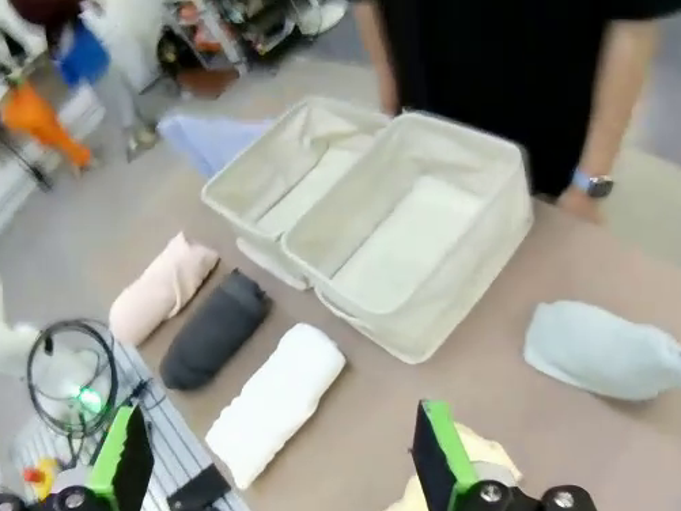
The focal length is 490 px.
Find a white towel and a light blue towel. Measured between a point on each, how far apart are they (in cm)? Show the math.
White towel: pixel (277, 400), depth ≈ 60.8 cm
Light blue towel: pixel (582, 345), depth ≈ 44.3 cm
Offset across the image ≈ 32.8 cm
Depth offset = 60.8 − 44.3 = 16.5 cm
Distance = √(offset across the image² + depth offset²) = √(32.8² + 16.5²) = 36.7 cm
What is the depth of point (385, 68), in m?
0.820
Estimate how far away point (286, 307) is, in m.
0.774
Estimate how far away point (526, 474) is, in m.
0.473
